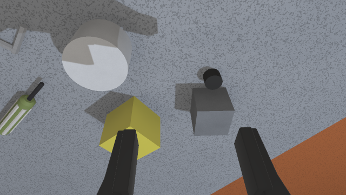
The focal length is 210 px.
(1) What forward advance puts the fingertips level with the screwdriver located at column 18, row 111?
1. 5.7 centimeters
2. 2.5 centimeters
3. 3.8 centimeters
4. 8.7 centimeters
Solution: 4
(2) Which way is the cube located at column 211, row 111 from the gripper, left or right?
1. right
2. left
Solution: 1
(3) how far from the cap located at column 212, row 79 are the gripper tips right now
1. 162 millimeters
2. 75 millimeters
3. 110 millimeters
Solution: 3
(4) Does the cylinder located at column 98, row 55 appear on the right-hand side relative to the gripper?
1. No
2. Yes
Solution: 1
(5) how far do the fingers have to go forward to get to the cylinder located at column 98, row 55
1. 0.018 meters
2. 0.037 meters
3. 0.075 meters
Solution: 3
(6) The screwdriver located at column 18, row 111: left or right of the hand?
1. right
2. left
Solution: 2
